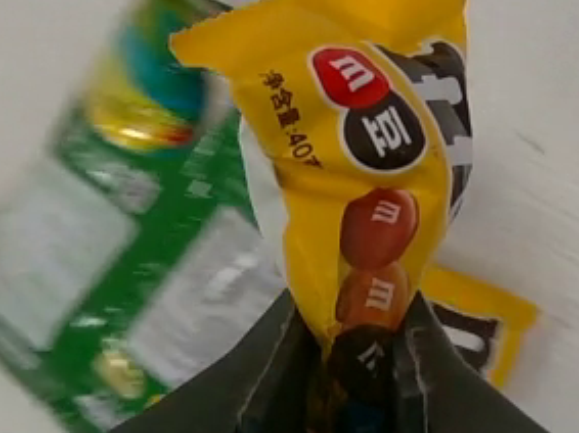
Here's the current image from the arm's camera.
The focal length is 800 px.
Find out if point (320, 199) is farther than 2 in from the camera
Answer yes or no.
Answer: Yes.
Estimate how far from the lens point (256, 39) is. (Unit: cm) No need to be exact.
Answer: It's about 12 cm away.
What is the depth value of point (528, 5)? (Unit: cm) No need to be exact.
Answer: It's about 28 cm away.
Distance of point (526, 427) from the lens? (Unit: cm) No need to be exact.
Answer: About 8 cm.
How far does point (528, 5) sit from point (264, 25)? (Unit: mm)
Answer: roughly 181 mm
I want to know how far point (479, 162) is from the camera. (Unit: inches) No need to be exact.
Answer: Depth: 11 in.
